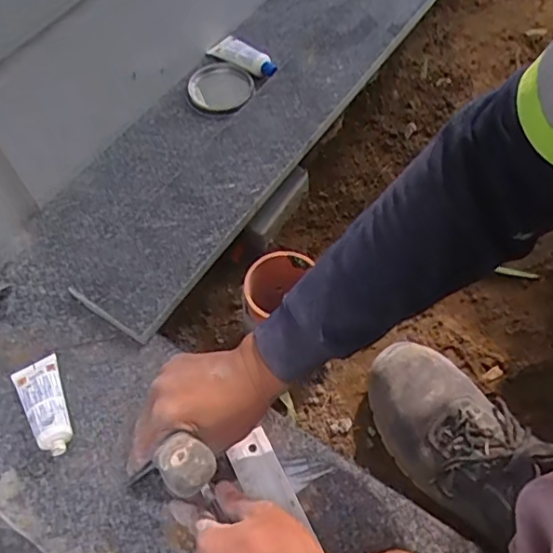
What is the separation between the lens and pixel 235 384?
44.5cm

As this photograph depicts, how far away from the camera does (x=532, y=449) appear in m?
0.47

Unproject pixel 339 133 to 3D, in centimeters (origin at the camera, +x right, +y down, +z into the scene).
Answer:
(9.6, -21.8, 86.1)

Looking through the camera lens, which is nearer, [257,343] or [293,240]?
[257,343]

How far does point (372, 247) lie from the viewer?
1.316 feet

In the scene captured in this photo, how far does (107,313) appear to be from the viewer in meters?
0.58

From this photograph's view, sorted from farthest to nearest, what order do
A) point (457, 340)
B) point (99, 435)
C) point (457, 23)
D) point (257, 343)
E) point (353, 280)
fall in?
point (457, 23)
point (457, 340)
point (99, 435)
point (257, 343)
point (353, 280)

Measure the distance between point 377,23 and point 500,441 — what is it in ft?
1.97

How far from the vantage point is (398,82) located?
0.92m

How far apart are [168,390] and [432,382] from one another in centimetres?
27.9

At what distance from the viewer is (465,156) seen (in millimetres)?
359

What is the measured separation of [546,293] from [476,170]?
0.42 meters

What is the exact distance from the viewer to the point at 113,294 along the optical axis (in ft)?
1.92

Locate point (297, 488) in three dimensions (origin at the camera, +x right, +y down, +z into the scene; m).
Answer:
(0.019, 0.190, 0.507)

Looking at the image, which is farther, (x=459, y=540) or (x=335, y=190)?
(x=335, y=190)

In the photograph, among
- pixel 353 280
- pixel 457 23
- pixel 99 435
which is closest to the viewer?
pixel 353 280

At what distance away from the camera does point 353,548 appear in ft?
1.59

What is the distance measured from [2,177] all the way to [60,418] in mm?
276

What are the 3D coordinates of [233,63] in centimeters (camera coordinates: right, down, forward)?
(-6.1, -29.9, 79.6)

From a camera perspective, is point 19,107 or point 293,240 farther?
point 293,240

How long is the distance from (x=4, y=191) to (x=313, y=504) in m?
0.46

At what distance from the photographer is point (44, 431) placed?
51.4 centimetres

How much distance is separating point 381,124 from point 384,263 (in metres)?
0.54
